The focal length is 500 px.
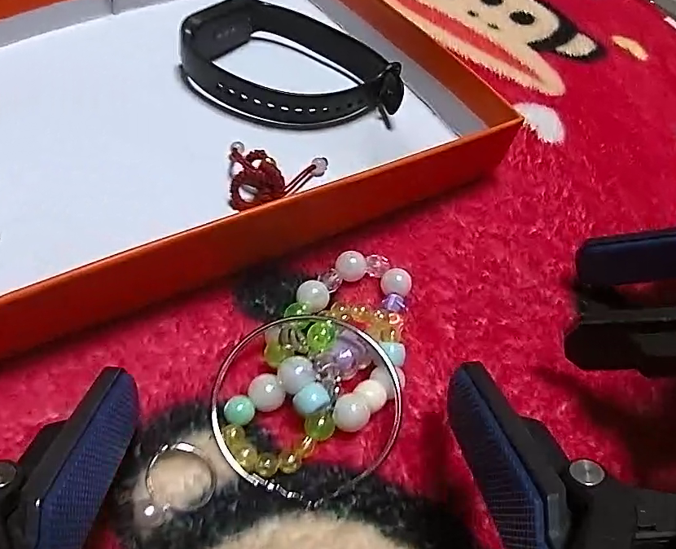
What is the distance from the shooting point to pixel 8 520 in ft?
0.201

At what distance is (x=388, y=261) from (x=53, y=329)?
0.355ft

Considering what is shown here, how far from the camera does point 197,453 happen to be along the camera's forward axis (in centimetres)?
12.1

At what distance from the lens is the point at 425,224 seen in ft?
0.597

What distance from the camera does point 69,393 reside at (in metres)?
0.123

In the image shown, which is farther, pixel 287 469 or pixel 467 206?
pixel 467 206

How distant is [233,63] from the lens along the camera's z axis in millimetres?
217

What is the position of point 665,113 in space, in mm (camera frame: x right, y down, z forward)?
(212, -96, 258)

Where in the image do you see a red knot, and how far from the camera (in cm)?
(258,185), 16.6 cm

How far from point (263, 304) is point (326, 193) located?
0.038 metres

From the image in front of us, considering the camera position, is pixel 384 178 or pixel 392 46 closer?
pixel 384 178

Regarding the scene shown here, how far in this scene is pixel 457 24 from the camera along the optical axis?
0.280 meters

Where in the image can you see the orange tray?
[129, 274]

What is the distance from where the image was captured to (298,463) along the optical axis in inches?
4.86

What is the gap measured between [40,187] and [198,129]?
2.61 inches

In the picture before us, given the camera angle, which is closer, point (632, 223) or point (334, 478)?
point (334, 478)

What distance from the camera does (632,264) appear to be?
15.9cm

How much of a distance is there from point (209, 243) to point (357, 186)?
4.8 centimetres

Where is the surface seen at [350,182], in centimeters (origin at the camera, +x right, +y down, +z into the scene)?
(0.4, -2.7, 14.6)

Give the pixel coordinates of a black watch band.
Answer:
(291,68)

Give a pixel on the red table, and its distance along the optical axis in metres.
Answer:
[576,177], 0.212 metres
